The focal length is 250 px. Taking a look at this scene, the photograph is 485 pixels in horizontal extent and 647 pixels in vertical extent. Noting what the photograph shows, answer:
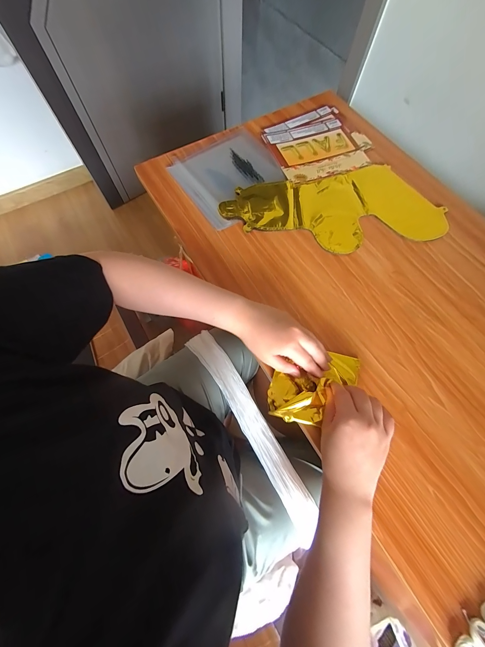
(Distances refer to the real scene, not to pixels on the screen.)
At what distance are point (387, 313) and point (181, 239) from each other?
408 mm

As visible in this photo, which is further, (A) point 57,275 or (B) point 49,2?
(B) point 49,2

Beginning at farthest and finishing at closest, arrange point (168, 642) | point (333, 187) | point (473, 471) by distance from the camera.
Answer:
1. point (333, 187)
2. point (473, 471)
3. point (168, 642)

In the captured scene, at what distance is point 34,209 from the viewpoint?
147.9 cm

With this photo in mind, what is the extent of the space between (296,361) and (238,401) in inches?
10.86

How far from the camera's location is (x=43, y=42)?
89.8 centimetres

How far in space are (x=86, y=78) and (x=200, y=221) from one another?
1166mm

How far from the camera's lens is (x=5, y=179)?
1.34 metres

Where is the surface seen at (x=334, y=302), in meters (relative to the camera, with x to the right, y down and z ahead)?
(0.162, -0.036, 0.437)

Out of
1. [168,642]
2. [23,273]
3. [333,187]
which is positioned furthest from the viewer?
[333,187]

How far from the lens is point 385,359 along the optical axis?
0.40 m

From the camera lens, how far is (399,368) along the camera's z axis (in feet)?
1.30

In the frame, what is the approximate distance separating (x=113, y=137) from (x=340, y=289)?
1.51 metres

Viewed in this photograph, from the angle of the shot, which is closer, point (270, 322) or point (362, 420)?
point (362, 420)

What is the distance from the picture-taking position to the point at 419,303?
1.433ft

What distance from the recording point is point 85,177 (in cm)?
147.1

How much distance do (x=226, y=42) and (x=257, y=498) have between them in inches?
74.33

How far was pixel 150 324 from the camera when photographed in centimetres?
121.5

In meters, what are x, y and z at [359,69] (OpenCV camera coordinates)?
(0.328, -0.712, 0.697)

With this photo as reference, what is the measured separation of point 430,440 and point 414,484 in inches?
2.60

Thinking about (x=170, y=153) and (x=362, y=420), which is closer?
(x=362, y=420)

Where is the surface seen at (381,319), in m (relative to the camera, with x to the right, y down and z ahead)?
(0.237, -0.006, 0.424)

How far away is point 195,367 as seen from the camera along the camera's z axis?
591 mm
